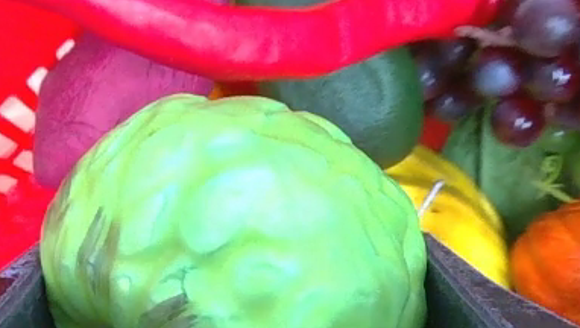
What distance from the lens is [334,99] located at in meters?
0.232

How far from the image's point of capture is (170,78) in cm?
22.3

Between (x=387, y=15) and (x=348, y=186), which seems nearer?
(x=348, y=186)

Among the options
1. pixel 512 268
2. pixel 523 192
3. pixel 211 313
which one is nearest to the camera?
pixel 211 313

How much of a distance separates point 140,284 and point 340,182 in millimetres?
36

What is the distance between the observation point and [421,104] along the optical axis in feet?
0.822

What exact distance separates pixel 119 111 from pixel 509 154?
0.662 ft

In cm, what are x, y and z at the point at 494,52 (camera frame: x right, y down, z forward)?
(7.4, -4.0, 24.2)

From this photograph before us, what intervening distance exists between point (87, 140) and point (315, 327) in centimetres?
15.1

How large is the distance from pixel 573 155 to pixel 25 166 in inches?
9.62

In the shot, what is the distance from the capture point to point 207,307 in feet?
0.302

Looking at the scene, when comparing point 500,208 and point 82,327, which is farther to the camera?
point 500,208

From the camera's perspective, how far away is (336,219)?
0.335 feet

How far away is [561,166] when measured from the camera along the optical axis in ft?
0.992

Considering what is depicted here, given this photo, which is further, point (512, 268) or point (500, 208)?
point (500, 208)

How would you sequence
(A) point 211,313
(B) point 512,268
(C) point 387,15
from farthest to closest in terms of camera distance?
(B) point 512,268 > (C) point 387,15 > (A) point 211,313

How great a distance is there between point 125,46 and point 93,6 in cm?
1.3

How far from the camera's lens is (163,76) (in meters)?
0.223

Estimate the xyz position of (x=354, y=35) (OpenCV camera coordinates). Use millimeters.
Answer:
(20, -39, 203)

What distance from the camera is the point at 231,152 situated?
0.102 meters

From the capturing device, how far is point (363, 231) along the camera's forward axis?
106 millimetres

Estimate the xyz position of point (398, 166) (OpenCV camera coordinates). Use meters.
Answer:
(0.045, 0.001, 0.280)
